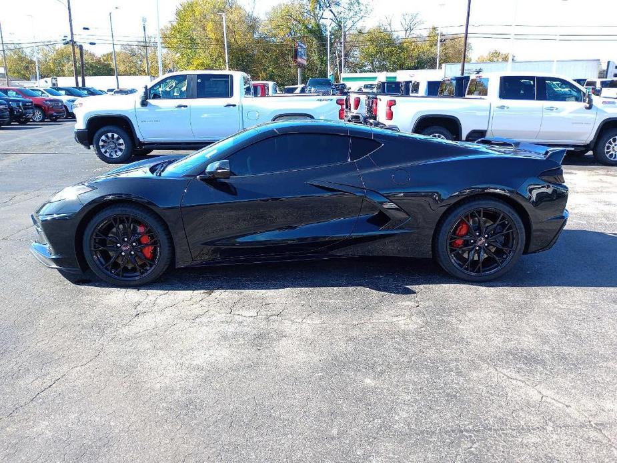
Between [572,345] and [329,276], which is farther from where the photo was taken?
[329,276]

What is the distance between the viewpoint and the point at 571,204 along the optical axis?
7.57m

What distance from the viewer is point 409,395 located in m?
2.85

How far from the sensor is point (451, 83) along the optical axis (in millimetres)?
13711

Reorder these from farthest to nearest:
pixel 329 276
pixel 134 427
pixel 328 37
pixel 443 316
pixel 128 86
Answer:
pixel 128 86 > pixel 328 37 > pixel 329 276 > pixel 443 316 > pixel 134 427

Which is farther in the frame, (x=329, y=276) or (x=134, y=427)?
(x=329, y=276)

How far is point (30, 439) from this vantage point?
2.52m

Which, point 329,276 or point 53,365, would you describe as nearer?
point 53,365

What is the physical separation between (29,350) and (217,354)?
1254 mm

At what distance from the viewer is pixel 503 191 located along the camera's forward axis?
14.3 ft

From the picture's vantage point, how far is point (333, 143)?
4426mm

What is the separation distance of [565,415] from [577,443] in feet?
0.76

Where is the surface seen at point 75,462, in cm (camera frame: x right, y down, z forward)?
(-108, 107, 236)

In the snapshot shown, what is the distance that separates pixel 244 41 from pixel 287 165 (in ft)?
210

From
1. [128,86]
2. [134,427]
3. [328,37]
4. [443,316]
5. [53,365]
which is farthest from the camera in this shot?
[128,86]

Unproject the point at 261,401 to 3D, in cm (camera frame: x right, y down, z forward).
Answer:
(-26, 94, 280)

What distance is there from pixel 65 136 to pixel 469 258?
17.7 metres

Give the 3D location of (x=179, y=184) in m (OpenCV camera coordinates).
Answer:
(-1.08, -0.40, 4.27)

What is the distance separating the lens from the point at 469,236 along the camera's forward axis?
445 centimetres

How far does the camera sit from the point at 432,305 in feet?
13.1

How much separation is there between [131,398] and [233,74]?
952 centimetres

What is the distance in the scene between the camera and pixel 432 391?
2893mm

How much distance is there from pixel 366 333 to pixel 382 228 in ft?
3.71
